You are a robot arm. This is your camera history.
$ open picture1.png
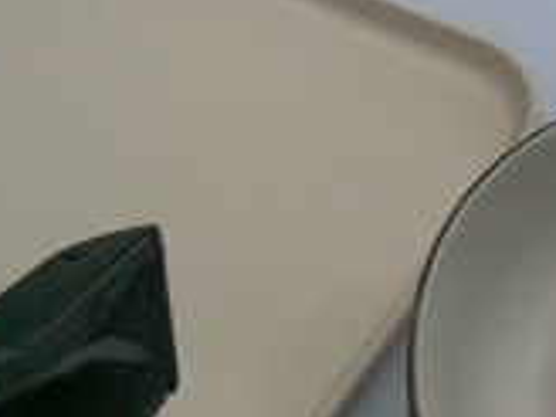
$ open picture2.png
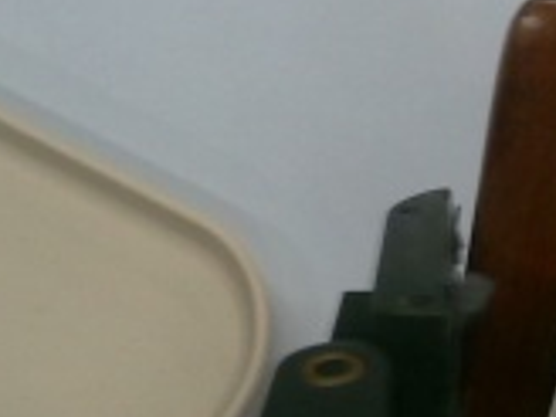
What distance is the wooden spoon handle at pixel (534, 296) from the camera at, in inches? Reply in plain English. Measured from the camera, the wooden spoon handle at pixel (534, 296) is 3.5 inches away.
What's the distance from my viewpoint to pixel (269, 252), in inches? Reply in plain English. Looking through the camera, pixel (269, 252) is about 8.0 inches away.
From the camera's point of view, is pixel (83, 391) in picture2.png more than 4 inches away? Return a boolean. True
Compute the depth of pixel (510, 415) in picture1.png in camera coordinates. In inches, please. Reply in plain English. The estimated depth of pixel (510, 415) in picture1.png from the camera is 5.7 inches.
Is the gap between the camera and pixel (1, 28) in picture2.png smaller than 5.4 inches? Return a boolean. False
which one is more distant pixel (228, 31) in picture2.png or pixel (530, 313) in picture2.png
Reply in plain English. Checking pixel (228, 31) in picture2.png against pixel (530, 313) in picture2.png, the farther from the camera turns out to be pixel (228, 31) in picture2.png.
